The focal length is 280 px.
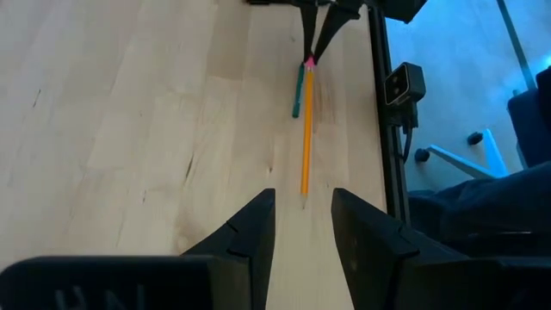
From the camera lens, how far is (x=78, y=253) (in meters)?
0.247

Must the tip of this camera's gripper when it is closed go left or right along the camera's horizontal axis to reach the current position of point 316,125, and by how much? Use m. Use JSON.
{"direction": "right", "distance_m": 0.039}

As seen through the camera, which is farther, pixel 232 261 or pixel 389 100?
pixel 389 100

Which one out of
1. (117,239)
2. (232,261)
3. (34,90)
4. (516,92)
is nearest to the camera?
(232,261)

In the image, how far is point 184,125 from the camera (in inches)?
12.40

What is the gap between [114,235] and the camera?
0.849ft

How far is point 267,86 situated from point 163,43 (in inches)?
5.55

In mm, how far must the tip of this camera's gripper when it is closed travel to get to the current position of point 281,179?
208

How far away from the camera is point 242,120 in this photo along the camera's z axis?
1.094 ft

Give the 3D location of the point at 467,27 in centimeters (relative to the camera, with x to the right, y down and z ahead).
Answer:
(123.5, -84.7, 180.1)

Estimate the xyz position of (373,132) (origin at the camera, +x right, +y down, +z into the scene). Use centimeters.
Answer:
(12.7, -3.4, 37.3)

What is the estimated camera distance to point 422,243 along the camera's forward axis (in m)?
0.063

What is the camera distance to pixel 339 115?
369 millimetres

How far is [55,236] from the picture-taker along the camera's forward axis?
24.8cm

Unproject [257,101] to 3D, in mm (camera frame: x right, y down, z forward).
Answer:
(-25, -70, 349)

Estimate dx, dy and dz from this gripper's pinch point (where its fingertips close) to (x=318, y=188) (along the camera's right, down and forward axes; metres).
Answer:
(0.037, 0.016, 0.215)

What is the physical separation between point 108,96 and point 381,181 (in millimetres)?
335

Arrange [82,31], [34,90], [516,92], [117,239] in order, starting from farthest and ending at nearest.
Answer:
[516,92], [82,31], [34,90], [117,239]

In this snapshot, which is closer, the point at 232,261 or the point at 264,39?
the point at 232,261

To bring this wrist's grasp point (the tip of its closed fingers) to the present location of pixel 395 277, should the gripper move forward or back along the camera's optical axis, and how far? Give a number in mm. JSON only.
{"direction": "back", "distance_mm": 52}

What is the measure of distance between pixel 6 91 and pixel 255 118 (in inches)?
10.18

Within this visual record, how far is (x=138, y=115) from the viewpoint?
0.306 m

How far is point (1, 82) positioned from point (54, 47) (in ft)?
0.207

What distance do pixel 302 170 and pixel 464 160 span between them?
3.939 ft

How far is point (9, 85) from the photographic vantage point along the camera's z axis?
0.941ft

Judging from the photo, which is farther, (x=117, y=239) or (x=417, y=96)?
(x=417, y=96)

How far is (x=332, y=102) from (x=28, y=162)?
34.1cm
